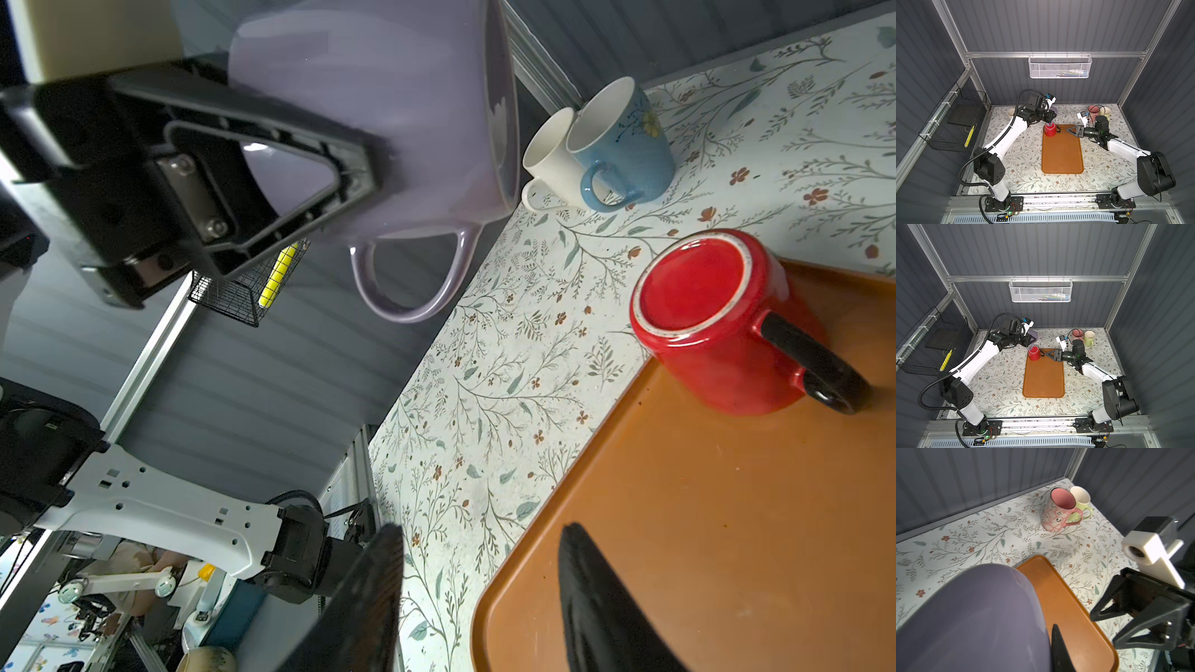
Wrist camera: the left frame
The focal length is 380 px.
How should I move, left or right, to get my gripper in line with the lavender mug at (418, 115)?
Left
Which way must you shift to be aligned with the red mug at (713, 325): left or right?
Right
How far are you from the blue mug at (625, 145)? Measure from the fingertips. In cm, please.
37.2 centimeters
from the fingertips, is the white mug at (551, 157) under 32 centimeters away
No
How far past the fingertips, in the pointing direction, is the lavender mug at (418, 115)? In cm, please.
7.0 centimeters
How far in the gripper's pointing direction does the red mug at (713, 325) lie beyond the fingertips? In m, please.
0.117 meters
